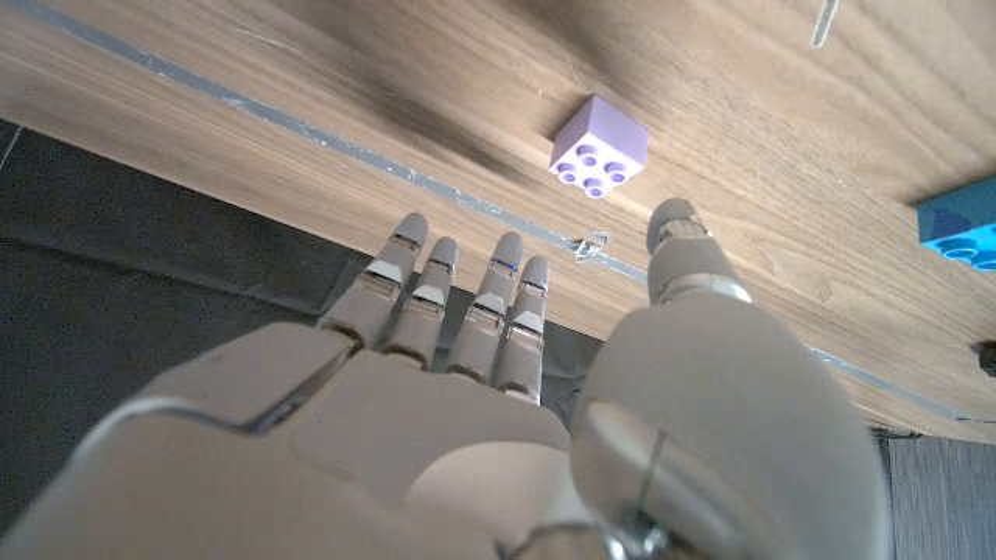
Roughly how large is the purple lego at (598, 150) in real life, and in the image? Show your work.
Actual span ≈ 3.8 cm
Opposite edges: (563, 127), (634, 175)
Span in pixels = √((634 - 563)² + (175 - 127)²) = 86 px
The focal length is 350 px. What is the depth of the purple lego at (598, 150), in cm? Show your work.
Distance from the camera = focal length · actual span / span in pixels = 350 · 3.8 / 86 = 15.5 cm
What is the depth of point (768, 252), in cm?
22.3
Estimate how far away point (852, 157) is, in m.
0.143
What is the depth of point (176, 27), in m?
0.174
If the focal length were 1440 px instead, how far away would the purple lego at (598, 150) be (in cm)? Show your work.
Distance from the camera = focal length · actual span / span in pixels = 1440 · 3.8 / 86 = 63.6 cm
